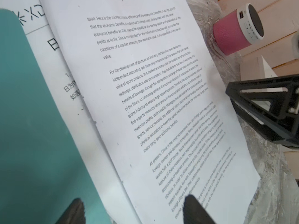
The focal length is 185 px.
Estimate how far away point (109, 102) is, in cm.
15.5
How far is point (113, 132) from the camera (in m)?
0.15
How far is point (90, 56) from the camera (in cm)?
15.5
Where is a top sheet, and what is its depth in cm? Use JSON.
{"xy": [160, 90], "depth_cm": 19.9}
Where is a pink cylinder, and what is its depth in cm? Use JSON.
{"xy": [236, 29], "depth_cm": 29.9}
